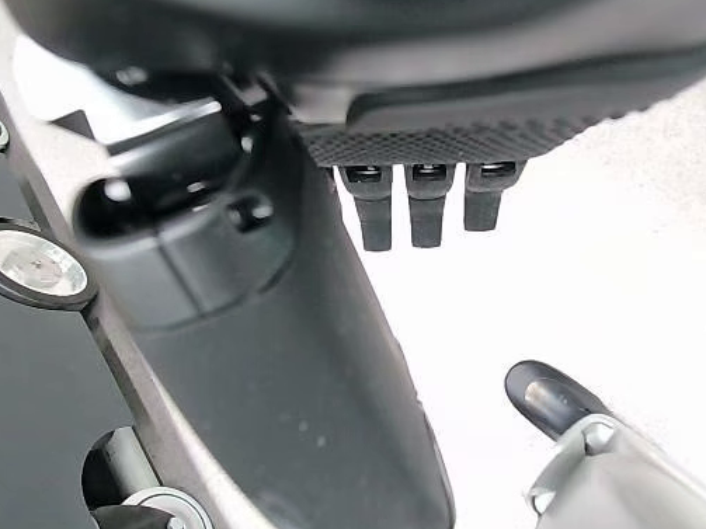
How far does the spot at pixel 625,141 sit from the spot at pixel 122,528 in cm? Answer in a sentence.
The 3D distance between the spot at pixel 122,528 and the spot at pixel 625,141 comes to 76.5cm.
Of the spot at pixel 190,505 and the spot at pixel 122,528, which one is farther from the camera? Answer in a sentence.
Of the spot at pixel 122,528 and the spot at pixel 190,505, the camera is farther from the spot at pixel 190,505.
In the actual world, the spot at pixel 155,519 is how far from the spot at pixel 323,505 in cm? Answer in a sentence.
The distance of the spot at pixel 155,519 from the spot at pixel 323,505 is about 59.7cm.
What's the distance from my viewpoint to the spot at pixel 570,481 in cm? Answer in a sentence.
The spot at pixel 570,481 is at a depth of 24.6cm.
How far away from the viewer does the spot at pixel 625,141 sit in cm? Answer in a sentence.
The estimated depth of the spot at pixel 625,141 from the camera is 49.2cm.
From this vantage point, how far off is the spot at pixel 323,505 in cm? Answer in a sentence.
From the viewpoint of this photo, the spot at pixel 323,505 is 8.3cm away.
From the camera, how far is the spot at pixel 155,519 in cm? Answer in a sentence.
The range from the camera to the spot at pixel 155,519 is 54.3cm.
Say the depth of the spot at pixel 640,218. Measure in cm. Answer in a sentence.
Measured from the camera, the spot at pixel 640,218 is 46.9cm away.
